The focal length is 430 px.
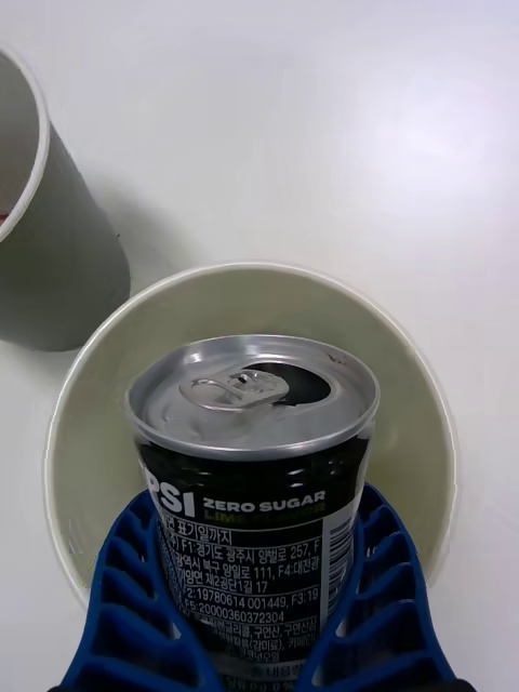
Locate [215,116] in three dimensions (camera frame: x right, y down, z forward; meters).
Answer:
(-0.048, -0.288, 0.520)

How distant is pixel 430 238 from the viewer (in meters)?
0.47

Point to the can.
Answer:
(257,477)

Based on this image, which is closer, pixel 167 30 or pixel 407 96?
pixel 407 96

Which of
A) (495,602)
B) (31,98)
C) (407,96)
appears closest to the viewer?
(31,98)

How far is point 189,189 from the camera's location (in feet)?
1.63

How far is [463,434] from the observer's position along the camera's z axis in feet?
1.39

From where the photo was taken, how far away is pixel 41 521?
421mm

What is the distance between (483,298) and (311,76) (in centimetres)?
34.8

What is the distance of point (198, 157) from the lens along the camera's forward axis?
0.51m

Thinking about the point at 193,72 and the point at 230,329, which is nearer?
the point at 230,329

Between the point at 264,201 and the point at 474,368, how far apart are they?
292 millimetres

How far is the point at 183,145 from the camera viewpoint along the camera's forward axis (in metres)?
0.51

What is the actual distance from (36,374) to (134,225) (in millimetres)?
200

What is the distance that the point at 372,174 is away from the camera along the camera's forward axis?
494 mm

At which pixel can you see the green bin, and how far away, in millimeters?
(434,434), 222 millimeters

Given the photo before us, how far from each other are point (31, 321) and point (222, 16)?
1.598ft

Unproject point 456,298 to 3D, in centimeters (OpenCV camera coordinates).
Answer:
(21.6, -5.4, 45.4)

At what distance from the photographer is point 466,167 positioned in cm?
49.2
